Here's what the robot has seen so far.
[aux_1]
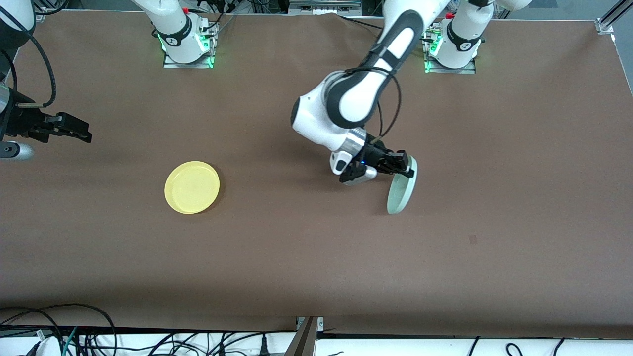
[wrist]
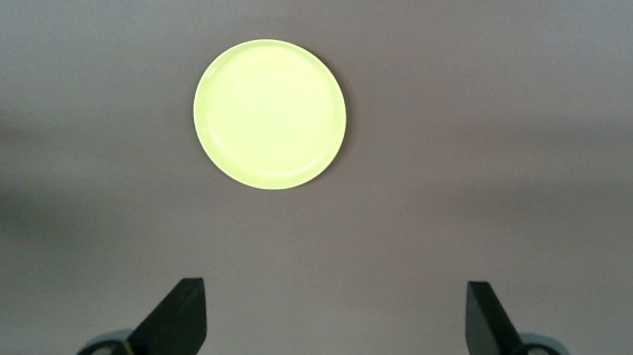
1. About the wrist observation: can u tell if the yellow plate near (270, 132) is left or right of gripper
Pretty sure it's left.
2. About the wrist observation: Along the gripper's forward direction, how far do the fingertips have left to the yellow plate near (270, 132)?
39.5cm ahead.
